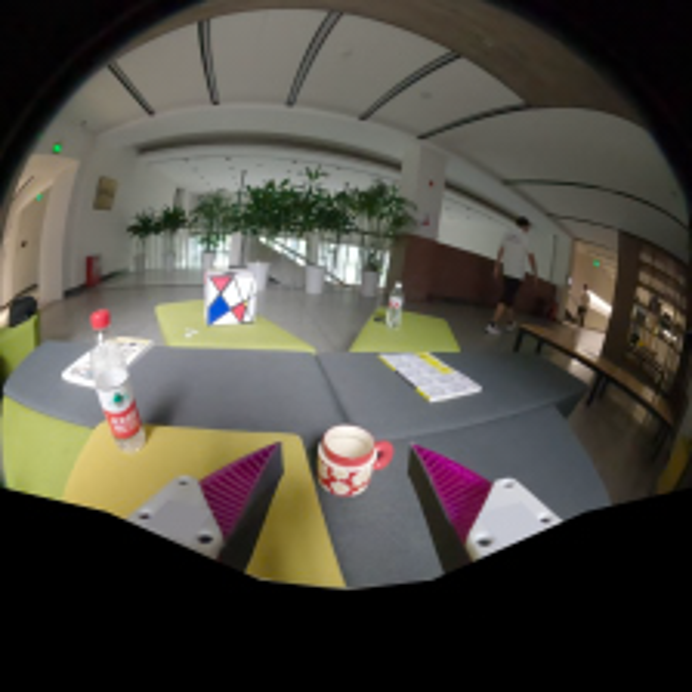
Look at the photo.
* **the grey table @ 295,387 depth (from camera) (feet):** 2
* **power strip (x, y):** no power strip in this image
